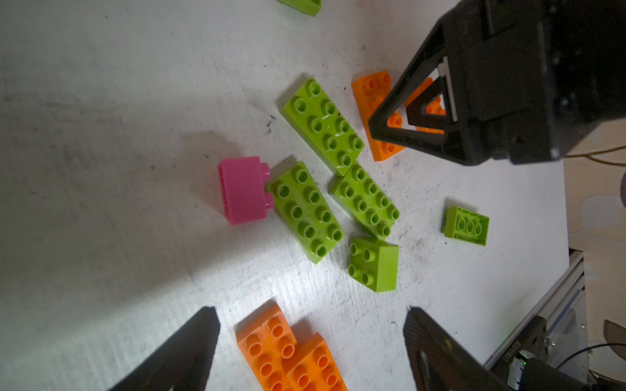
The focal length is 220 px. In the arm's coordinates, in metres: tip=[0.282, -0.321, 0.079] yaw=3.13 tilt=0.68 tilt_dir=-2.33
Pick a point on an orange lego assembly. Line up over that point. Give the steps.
Orange lego assembly: pixel (266, 341)
Where the gripper would land: (267, 274)
Gap right in the image: about -0.004 m
Gap up in the image: about -0.038 m
Image right, in the arm's axes = (cos(yaw), sin(yaw)) = (cos(3.13), sin(3.13)) = (-1.000, 0.012)
Image up, in the arm's axes = (-sin(yaw), cos(yaw)) = (-0.012, -1.000)
Move = gap right * image right + gap up * image up = -0.004 * (-1.000, 0.012) + (-0.038) * (-0.012, -1.000) = (0.004, 0.038) m
Goal = tip + move = (0.282, -0.321) + (0.004, 0.038) = (0.286, -0.283) m
Length of the move = sqrt(0.004^2 + 0.038^2) = 0.038 m
Lined up to begin with (within 0.02 m)? 0.038 >= 0.02, so no
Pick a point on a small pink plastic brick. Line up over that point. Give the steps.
Small pink plastic brick: pixel (244, 173)
Where the gripper would land: (267, 274)
Gap right in the image: about -0.023 m
Gap up in the image: about 0.061 m
Image right, in the arm's axes = (cos(yaw), sin(yaw)) = (cos(3.13), sin(3.13)) = (-1.000, 0.012)
Image up, in the arm's axes = (-sin(yaw), cos(yaw)) = (-0.012, -1.000)
Move = gap right * image right + gap up * image up = -0.023 * (-1.000, 0.012) + 0.061 * (-0.012, -1.000) = (0.022, -0.061) m
Goal = tip + move = (0.282, -0.321) + (0.022, -0.061) = (0.304, -0.382) m
Length of the move = sqrt(0.022^2 + (-0.061)^2) = 0.065 m
Lined up to begin with (within 0.02 m)? 0.065 >= 0.02, so no
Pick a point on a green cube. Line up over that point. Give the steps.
Green cube: pixel (311, 113)
Where the gripper would land: (267, 274)
Gap right in the image: about 0.026 m
Gap up in the image: about 0.103 m
Image right, in the arm's axes = (cos(yaw), sin(yaw)) = (cos(3.13), sin(3.13)) = (-1.000, 0.012)
Image up, in the arm's axes = (-sin(yaw), cos(yaw)) = (-0.012, -1.000)
Move = gap right * image right + gap up * image up = 0.026 * (-1.000, 0.012) + 0.103 * (-0.012, -1.000) = (-0.027, -0.103) m
Goal = tip + move = (0.282, -0.321) + (-0.027, -0.103) = (0.255, -0.424) m
Length of the move = sqrt((-0.027)^2 + (-0.103)^2) = 0.106 m
Lined up to begin with (within 0.02 m)? 0.106 >= 0.02, so no
